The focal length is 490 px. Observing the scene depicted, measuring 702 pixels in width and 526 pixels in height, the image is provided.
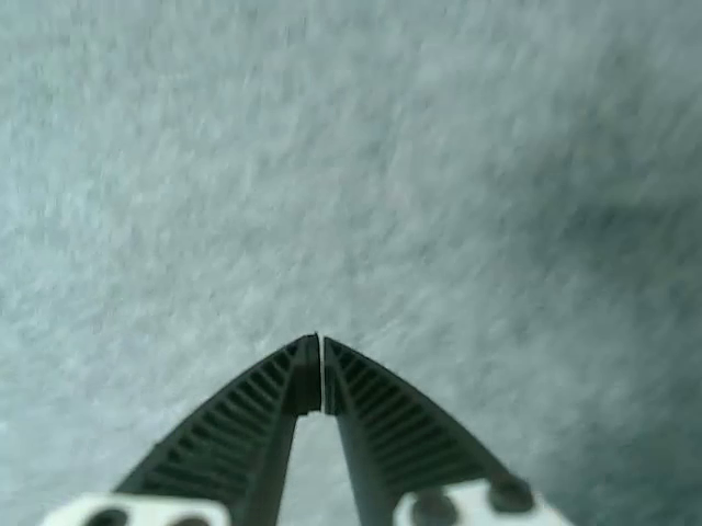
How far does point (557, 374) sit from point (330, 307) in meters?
0.123

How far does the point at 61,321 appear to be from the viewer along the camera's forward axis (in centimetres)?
34.1

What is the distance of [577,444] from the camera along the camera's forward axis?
0.235 metres

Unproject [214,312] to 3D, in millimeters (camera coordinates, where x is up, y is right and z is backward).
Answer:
(-30, -83, -305)

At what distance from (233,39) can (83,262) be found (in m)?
0.180

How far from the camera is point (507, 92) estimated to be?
0.264 meters

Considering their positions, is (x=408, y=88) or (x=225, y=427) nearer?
(x=225, y=427)

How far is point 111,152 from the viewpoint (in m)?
0.344

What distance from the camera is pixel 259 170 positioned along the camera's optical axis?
12.03 inches

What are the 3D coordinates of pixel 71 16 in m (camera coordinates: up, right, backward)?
(0.184, -0.207, -0.369)

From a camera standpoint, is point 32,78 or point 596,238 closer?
point 596,238

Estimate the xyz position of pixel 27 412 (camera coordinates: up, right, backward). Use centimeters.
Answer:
(-10.2, -22.0, -34.0)

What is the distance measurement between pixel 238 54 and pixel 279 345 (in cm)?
18.8

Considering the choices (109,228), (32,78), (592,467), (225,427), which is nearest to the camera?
(225,427)

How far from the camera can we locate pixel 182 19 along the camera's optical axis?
1.103 ft

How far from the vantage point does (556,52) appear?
0.258m

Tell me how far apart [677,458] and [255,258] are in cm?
23.8

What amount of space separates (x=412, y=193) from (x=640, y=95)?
0.394ft

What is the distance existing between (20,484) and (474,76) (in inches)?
15.37

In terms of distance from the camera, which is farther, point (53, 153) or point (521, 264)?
point (53, 153)

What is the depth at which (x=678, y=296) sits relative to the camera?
23.1cm

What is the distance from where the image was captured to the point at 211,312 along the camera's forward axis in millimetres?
306

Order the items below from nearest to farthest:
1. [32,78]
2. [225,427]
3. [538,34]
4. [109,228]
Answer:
[225,427] < [538,34] < [109,228] < [32,78]
